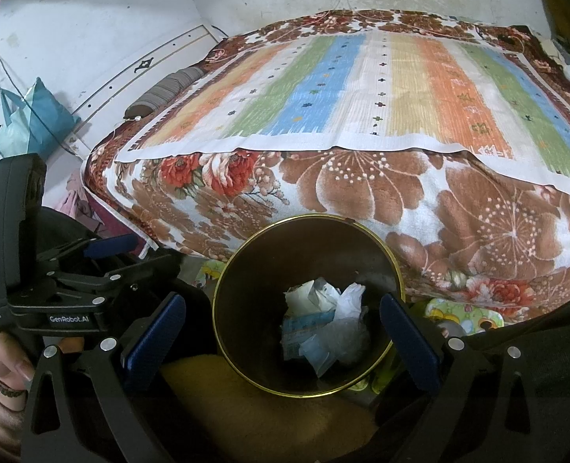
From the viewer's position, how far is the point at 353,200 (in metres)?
0.309

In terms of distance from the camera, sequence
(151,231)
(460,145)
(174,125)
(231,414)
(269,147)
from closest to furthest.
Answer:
(231,414) < (460,145) < (269,147) < (174,125) < (151,231)

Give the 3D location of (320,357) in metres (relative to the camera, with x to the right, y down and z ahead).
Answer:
(0.062, 0.224, 0.385)

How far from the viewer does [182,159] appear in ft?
1.477

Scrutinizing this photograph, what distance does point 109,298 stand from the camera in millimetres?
98

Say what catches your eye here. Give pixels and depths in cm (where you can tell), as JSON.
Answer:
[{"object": "gold-rimmed bin", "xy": [396, 289]}, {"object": "green mat", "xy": [465, 319], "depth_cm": 39.1}, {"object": "blue bag", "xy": [28, 116]}]

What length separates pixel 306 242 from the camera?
15.35 inches

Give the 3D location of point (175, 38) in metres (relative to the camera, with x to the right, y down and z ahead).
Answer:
(-0.660, -1.167, 0.998)

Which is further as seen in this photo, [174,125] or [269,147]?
[174,125]

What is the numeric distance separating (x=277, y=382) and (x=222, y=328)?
0.103m

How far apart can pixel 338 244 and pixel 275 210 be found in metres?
0.115

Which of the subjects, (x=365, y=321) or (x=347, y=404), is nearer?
(x=347, y=404)

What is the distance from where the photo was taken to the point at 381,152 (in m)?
0.291

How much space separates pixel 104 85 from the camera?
770 millimetres

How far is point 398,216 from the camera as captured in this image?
0.944ft

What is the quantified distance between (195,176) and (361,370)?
0.422 m

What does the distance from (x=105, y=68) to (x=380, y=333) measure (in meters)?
1.488

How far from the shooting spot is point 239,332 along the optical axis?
0.329m
